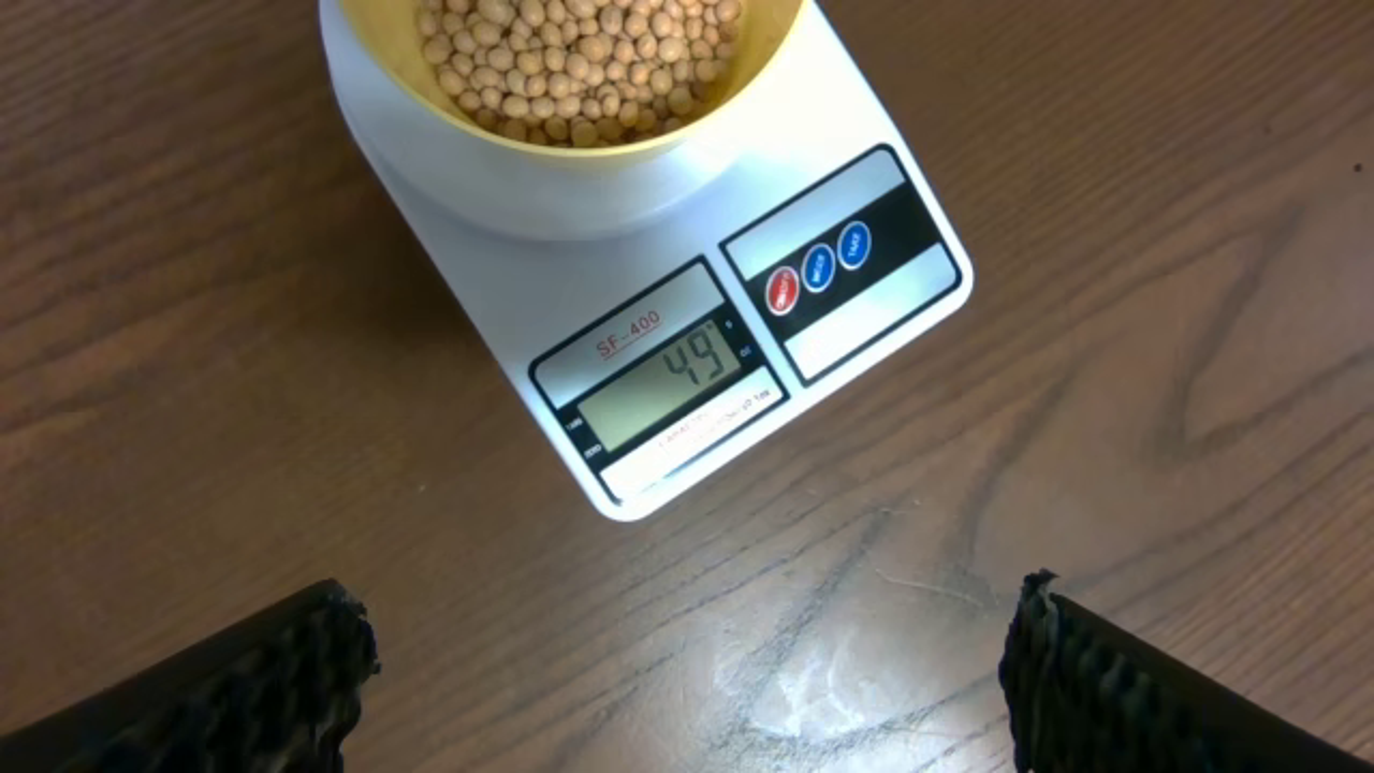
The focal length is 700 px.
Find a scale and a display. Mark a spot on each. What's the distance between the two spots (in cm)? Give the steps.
Scale: at (690, 288), depth ≈ 22.5 cm
Display: at (660, 385), depth ≈ 22.5 cm
Gap in the image plane ≈ 3.2 cm
Depth gap = 22.5 − 22.5 = 0.0 cm
Total distance = √(gap in the image plane² + depth gap²) = √(3.2² + 0.0²) = 3.2 cm
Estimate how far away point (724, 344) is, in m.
0.228
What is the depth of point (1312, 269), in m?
0.266
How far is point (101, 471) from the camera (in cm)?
22.9
